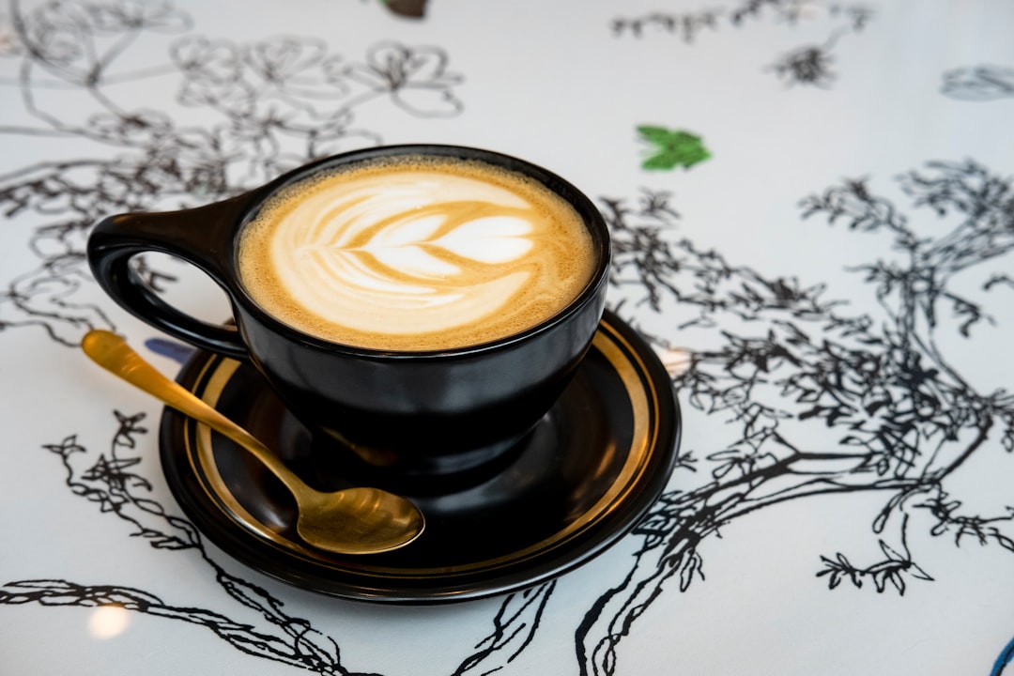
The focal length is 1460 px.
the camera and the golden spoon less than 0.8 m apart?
yes
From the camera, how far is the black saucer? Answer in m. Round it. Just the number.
0.40
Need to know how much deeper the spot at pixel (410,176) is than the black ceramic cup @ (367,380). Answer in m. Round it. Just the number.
0.08
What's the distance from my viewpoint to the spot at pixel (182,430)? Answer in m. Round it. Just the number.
0.42
